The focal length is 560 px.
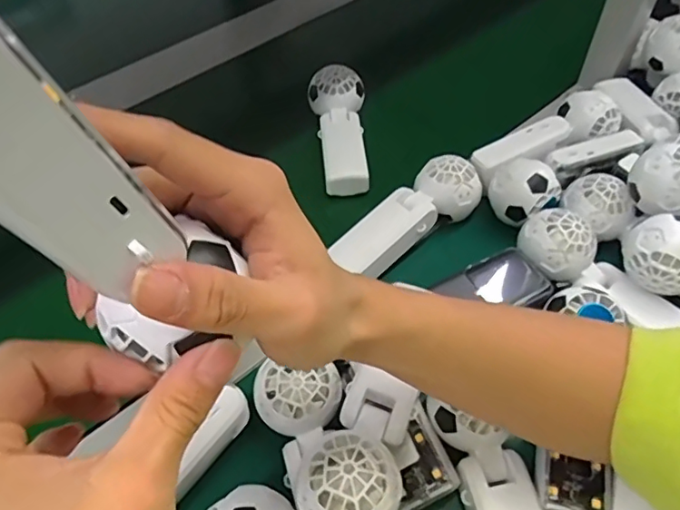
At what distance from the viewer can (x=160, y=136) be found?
178 mm

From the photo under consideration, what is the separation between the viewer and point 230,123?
1691 millimetres

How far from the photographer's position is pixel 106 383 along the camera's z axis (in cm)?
19.2

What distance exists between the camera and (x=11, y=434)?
0.16 meters

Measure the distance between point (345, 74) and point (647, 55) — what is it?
33.9 cm

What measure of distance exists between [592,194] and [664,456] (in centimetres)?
26.0

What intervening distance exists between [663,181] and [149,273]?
0.43 metres

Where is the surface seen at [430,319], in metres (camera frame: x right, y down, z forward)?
(0.042, 0.030, 0.255)

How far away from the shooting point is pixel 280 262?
7.90 inches

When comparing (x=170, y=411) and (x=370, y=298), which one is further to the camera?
(x=370, y=298)

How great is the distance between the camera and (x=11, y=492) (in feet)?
0.51

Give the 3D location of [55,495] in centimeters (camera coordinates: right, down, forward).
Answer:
(-8.2, 6.9, 16.1)

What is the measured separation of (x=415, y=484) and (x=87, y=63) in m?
1.10

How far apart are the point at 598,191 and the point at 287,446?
1.124 feet

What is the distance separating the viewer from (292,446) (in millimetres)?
391

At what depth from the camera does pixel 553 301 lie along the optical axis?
43.8 cm

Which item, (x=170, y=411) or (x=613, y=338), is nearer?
(x=170, y=411)

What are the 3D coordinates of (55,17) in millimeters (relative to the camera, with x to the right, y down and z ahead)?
(-542, -453, 1065)

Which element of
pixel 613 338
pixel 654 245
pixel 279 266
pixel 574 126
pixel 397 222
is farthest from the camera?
pixel 574 126

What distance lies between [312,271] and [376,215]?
0.32 metres

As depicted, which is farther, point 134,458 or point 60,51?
point 60,51

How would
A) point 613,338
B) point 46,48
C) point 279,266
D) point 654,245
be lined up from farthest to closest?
1. point 46,48
2. point 654,245
3. point 613,338
4. point 279,266

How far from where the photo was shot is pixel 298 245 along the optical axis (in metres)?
0.20
